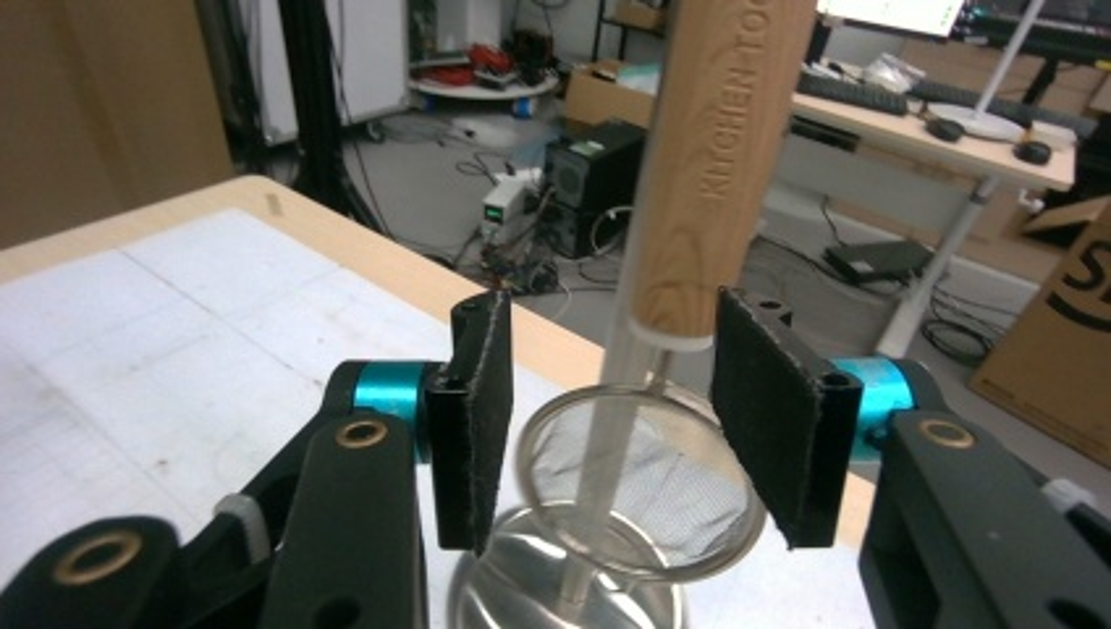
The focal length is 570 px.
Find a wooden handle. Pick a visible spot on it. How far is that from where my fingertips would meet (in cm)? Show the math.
Where the fingertips would meet: pixel (599, 347), depth: about 11.2 cm
Wooden handle: pixel (724, 176), depth: about 16.2 cm
Ahead = object depth - fingertip depth = 16.2 - 11.2 = 5.0 cm
Right of the fingertips: about 3.9 cm
Down from the fingertips: about -4.5 cm
Total distance = sqrt(ahead^2 + right^2 + down^2) = sqrt(5.0^2 + 3.9^2 + (-4.5)^2) = 7.8 cm
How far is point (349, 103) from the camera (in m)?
2.191
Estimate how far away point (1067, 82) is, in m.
1.792
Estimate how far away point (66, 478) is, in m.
0.379
